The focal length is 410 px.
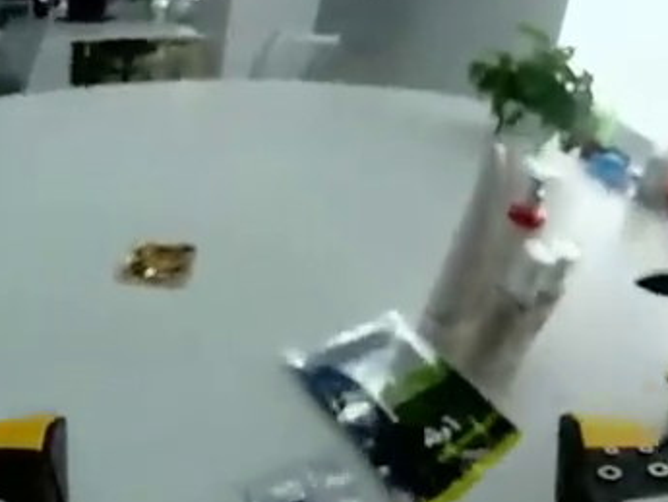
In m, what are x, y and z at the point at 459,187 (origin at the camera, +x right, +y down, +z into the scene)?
(0.220, -0.110, 0.691)

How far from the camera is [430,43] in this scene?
2749 millimetres

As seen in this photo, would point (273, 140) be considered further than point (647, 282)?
Yes

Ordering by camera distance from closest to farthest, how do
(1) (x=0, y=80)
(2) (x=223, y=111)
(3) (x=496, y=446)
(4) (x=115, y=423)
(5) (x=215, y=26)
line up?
(4) (x=115, y=423), (3) (x=496, y=446), (2) (x=223, y=111), (1) (x=0, y=80), (5) (x=215, y=26)

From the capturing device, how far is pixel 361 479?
233 mm

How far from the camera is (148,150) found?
57.7 cm

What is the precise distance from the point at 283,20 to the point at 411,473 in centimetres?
303.9

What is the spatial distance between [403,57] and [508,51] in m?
0.915

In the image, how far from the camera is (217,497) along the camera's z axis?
0.205m

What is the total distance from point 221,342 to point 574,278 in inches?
18.48

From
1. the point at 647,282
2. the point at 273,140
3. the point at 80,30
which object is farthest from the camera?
the point at 80,30

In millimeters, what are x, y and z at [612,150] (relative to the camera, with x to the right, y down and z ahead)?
(968, -333, 1154)

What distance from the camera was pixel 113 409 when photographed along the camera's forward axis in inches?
9.17

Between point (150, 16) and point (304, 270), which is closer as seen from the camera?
point (304, 270)

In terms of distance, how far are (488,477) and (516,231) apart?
18.9cm

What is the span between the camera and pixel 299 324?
0.342 metres

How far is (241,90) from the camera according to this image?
0.978m

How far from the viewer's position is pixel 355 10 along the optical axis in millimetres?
3154

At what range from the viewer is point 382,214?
540mm

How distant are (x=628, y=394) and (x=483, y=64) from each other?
91.1cm

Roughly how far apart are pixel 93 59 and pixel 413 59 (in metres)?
2.470

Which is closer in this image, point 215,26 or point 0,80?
point 0,80

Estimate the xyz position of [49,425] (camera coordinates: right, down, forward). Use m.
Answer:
(-0.073, 0.046, 0.081)
